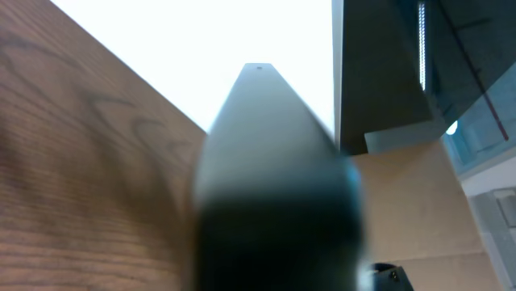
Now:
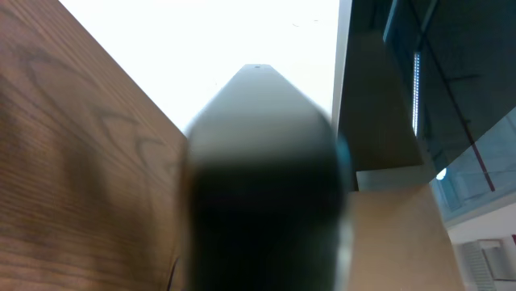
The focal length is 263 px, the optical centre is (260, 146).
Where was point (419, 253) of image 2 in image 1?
[433, 208]
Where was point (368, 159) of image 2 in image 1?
[375, 120]
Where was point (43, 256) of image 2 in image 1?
[53, 245]
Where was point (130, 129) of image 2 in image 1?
[125, 112]
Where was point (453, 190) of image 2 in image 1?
[465, 143]
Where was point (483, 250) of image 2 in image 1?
[497, 200]
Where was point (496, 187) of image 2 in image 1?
[509, 136]
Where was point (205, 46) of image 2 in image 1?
[190, 13]
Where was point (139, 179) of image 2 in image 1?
[141, 162]
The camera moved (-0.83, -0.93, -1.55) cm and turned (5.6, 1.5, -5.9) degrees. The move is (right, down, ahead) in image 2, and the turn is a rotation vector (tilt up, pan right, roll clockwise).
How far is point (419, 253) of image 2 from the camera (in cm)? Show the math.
In image 1: (433, 208)
Lens distortion: small
Without the rotation = (433, 208) rotated by (-5.6, -1.5, 5.9) degrees = (420, 252)
Disparity in x = 420 - 419 = 1 px, too small to triangulate
Estimated depth ≈ 94.8 cm
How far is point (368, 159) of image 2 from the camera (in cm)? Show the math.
In image 1: (375, 120)
Lens distortion: small
Without the rotation = (375, 120) rotated by (-5.6, -1.5, 5.9) degrees = (367, 157)
Disparity in y = 157 - 159 = -2 px, too small to triangulate
Estimated depth ≈ 114.7 cm
